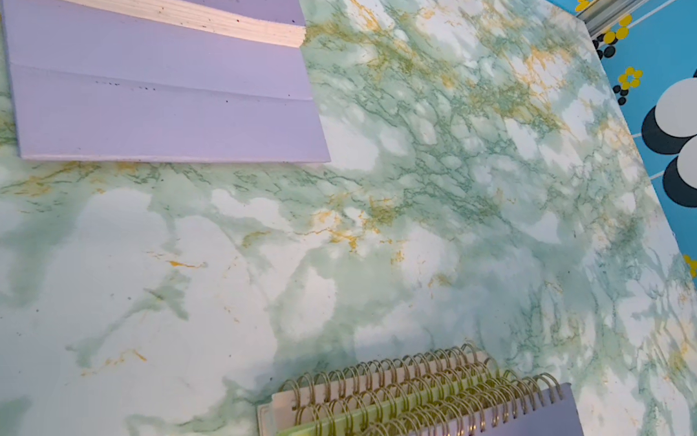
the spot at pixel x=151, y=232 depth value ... 7.5 inches.
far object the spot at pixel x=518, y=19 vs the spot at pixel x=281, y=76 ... The spot at pixel x=518, y=19.
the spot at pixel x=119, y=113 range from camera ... 7.7 inches.
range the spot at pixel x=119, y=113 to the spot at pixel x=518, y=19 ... 19.5 inches.
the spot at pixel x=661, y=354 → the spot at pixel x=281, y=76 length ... 18.1 inches.
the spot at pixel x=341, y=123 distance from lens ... 11.4 inches.
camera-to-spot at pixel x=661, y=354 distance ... 17.9 inches.
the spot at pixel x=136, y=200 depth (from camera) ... 7.5 inches.
